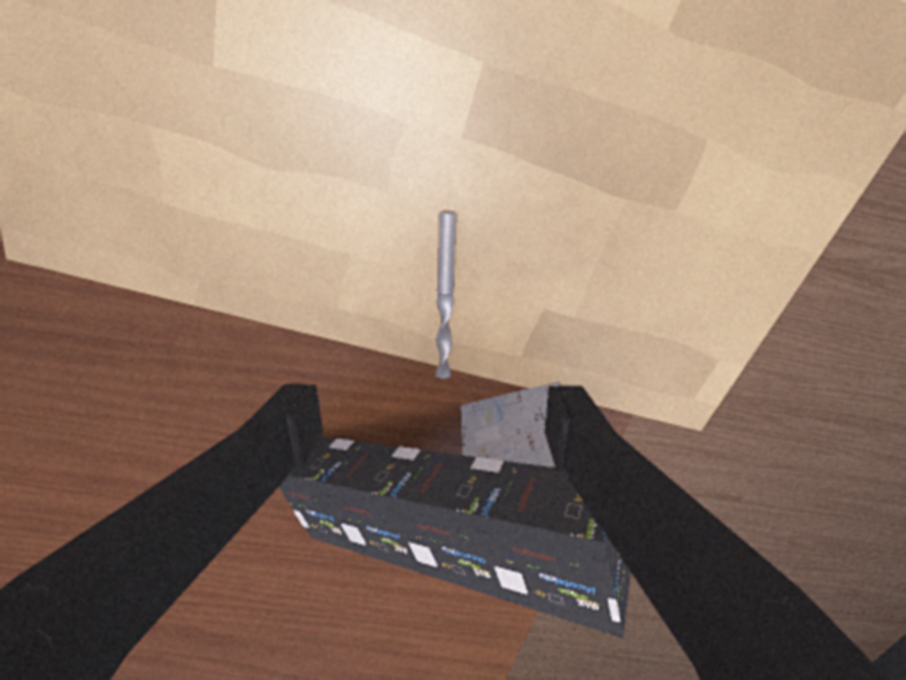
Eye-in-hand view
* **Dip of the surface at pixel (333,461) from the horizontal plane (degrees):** 90
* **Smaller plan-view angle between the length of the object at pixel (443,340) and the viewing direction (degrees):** 3
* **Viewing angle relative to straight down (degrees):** 26
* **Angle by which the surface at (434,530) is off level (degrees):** 27
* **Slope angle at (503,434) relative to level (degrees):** 90
